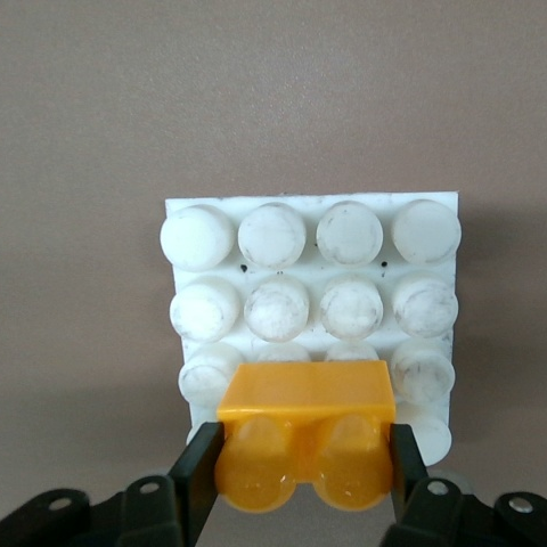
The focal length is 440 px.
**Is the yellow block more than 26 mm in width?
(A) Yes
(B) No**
A

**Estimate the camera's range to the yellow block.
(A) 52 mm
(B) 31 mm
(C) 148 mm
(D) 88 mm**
C

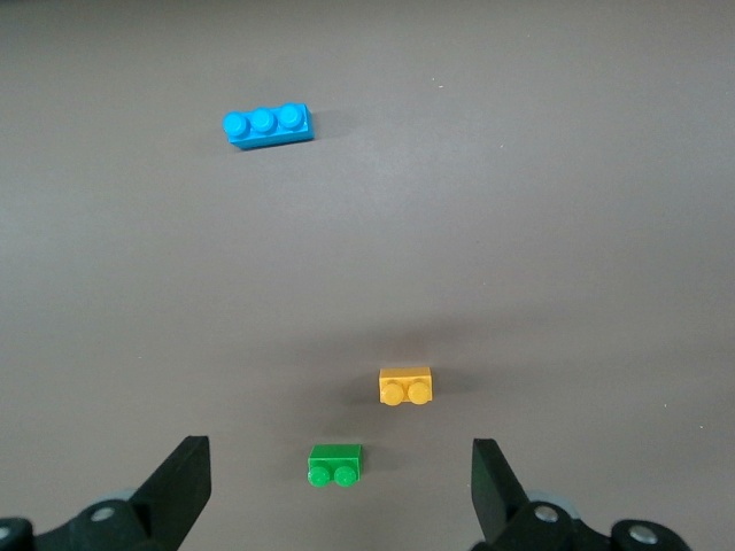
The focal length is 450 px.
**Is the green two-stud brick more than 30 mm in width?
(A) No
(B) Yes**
B

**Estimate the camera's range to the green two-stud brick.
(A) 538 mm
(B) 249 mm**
A

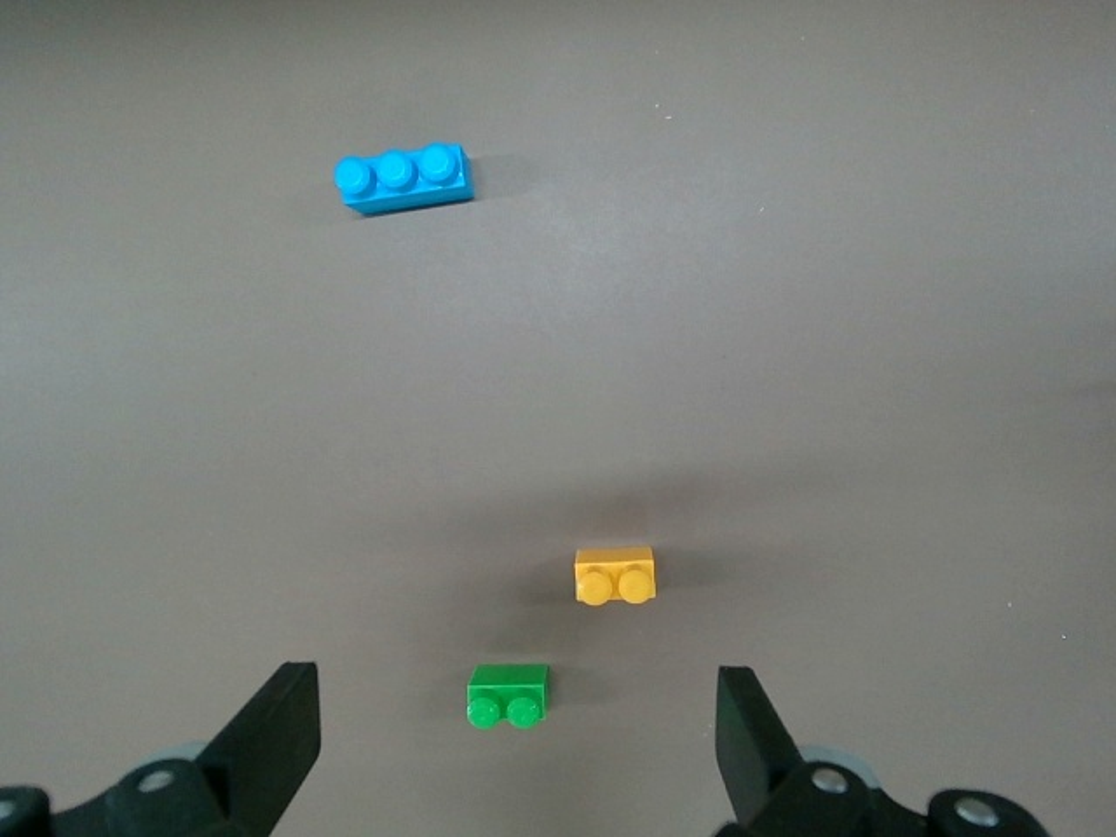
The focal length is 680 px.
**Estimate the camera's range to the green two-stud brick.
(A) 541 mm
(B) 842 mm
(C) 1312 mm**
A

